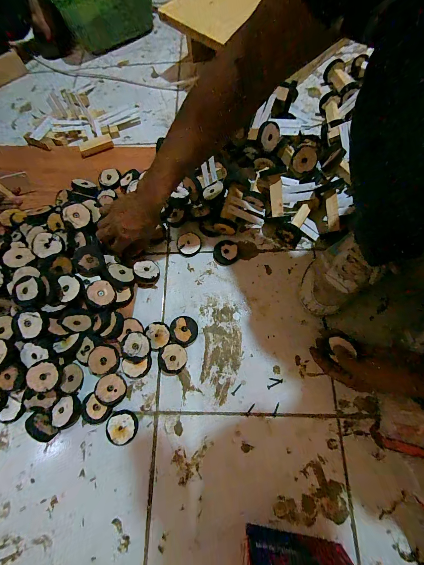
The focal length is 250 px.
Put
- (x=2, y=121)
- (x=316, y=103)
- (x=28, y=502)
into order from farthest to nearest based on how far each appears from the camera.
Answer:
(x=2, y=121)
(x=316, y=103)
(x=28, y=502)

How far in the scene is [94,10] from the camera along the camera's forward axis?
659mm

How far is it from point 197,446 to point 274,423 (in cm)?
13.2

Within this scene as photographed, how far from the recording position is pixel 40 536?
0.37 meters

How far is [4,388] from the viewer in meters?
0.40

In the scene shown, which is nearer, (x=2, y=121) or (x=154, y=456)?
(x=154, y=456)

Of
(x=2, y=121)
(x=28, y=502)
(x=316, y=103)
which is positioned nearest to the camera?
(x=28, y=502)

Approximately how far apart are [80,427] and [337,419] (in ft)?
1.41

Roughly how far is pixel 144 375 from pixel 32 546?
0.28 metres

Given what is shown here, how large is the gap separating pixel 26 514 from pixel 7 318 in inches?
12.00

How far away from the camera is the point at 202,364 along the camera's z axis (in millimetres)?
445

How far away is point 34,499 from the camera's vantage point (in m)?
0.39

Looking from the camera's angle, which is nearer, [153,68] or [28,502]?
[28,502]

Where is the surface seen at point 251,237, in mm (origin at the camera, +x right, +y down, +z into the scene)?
(84, -94, 523)

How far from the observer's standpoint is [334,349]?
0.39m

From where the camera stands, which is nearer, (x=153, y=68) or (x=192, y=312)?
(x=192, y=312)

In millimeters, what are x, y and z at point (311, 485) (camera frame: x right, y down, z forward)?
(152, 311, 382)

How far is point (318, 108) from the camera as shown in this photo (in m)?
0.62

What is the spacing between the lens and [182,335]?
44.5 centimetres

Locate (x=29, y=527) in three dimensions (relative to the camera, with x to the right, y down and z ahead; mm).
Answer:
(-276, 370, 377)

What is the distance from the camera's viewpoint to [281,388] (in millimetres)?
428

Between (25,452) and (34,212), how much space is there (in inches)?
17.23

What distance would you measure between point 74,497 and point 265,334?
15.79 inches
